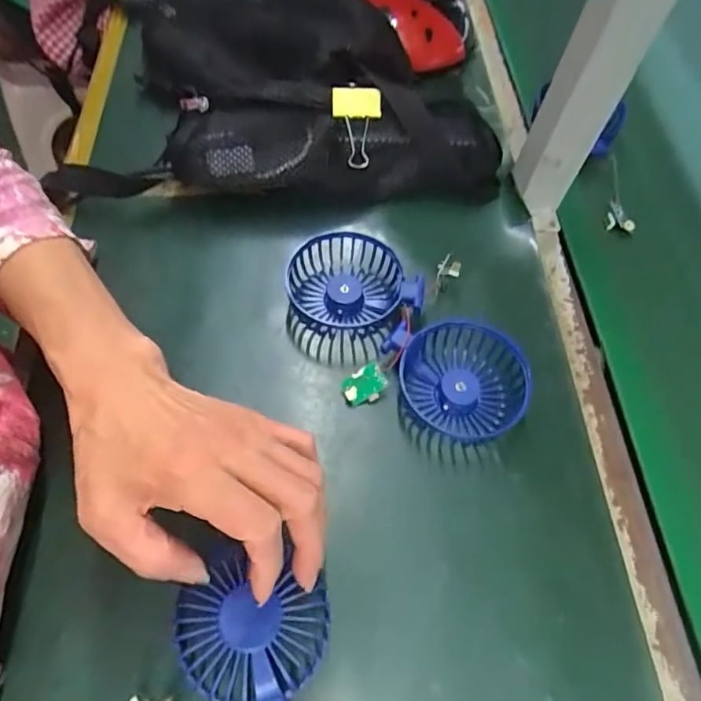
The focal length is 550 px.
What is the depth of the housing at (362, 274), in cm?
42.8
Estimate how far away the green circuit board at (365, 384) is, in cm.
38.9
